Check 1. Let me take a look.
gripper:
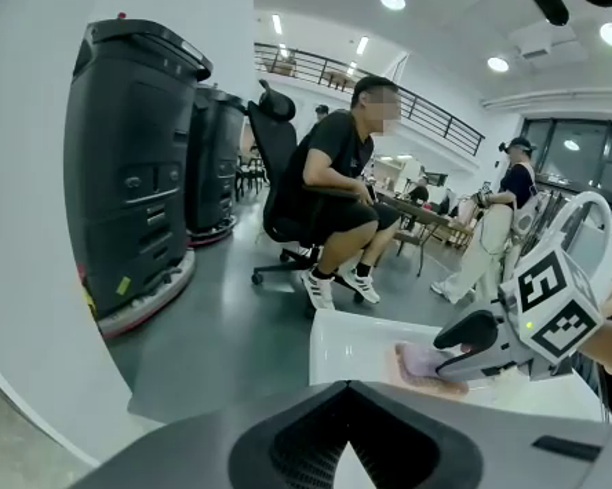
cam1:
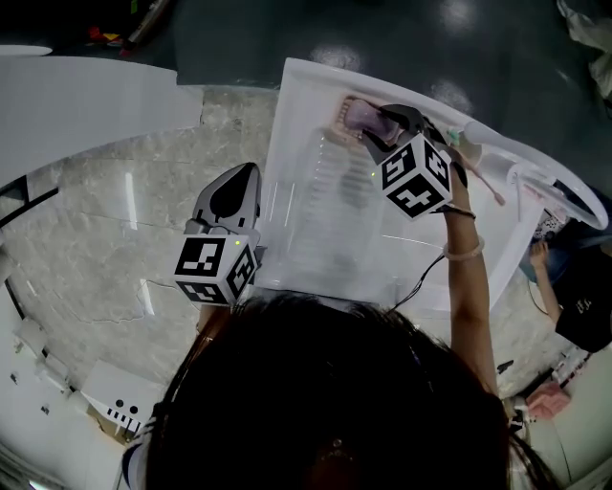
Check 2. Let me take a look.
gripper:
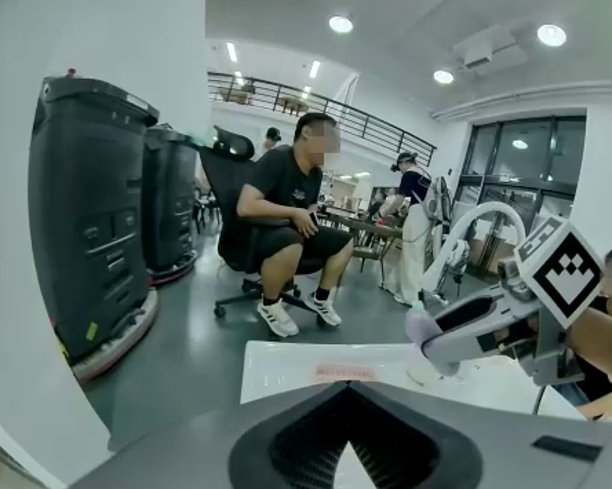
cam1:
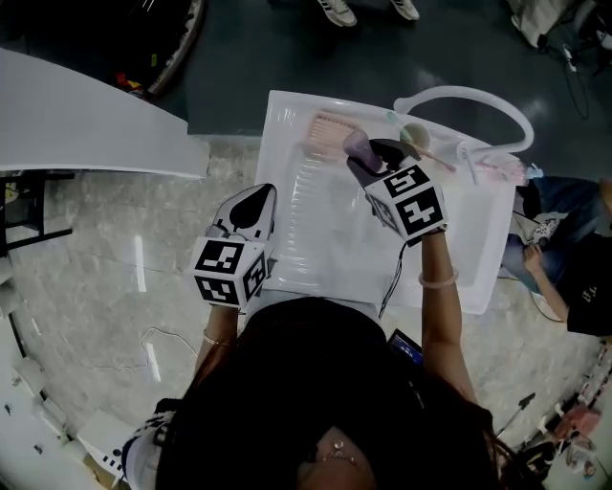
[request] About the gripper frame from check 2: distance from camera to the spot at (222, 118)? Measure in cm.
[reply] About 513.6 centimetres
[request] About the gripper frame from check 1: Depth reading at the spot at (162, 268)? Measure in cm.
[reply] About 83.3 centimetres
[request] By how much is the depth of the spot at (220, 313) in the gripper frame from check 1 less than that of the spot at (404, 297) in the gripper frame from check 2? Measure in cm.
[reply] 96.5 centimetres
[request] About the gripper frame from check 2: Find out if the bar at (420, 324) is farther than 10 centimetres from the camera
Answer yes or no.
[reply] Yes
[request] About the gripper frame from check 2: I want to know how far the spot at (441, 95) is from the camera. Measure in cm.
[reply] About 472.9 centimetres
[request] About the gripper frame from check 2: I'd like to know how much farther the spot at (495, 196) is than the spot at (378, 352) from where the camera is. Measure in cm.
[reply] About 366.4 centimetres
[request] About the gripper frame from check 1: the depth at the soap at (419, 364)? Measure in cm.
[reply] About 21.7 centimetres
